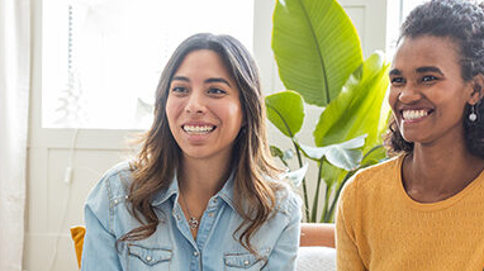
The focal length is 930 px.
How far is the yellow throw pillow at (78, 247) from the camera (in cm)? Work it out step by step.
Edges: (75, 226), (78, 268)
Physical size ≈ 11.5 cm
Apparent size = √((78 − 75)² + (268 − 226)²) = 42 px
Distance from the camera = focal length × physical size / apparent size = 930 × 11.5 / 42 = 254.6 cm
